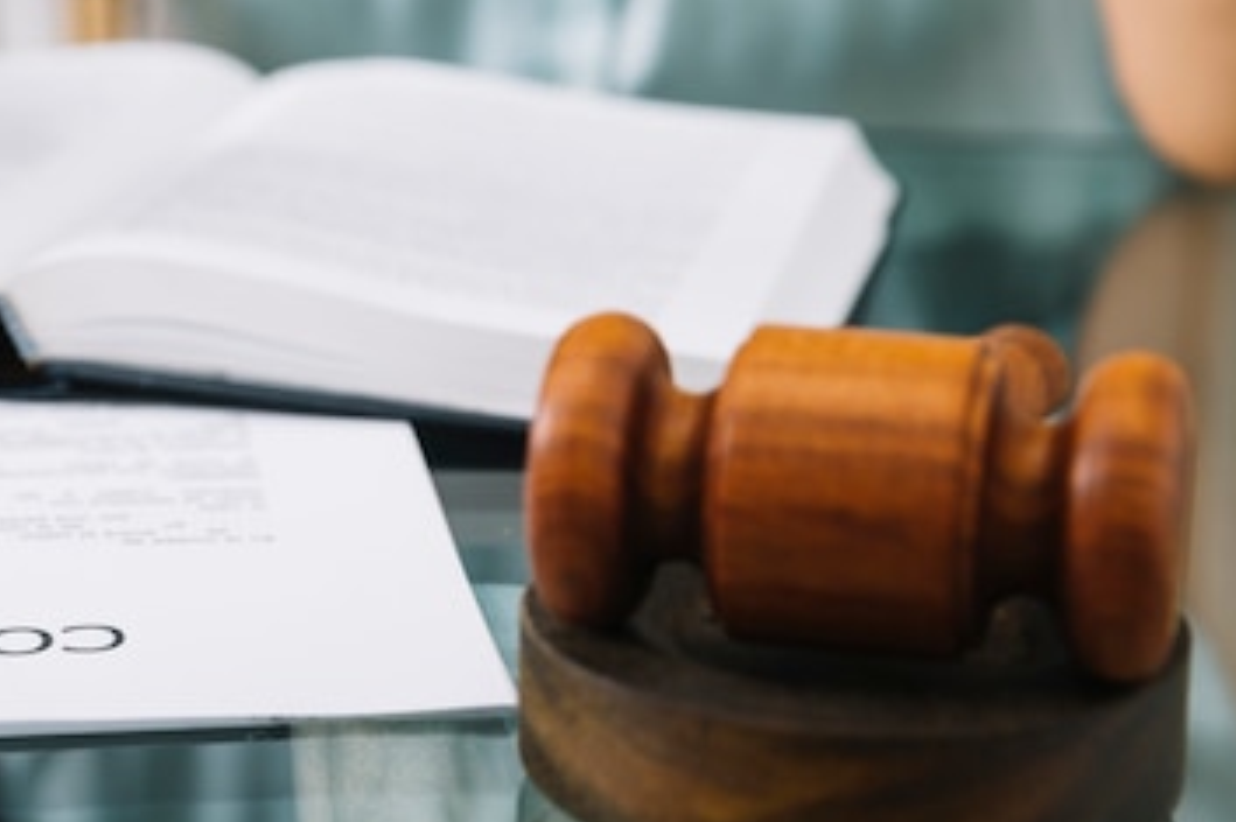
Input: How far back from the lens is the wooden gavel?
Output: around 56.1 centimeters
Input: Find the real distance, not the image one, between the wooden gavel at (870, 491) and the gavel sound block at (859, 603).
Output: around 1.7 centimeters
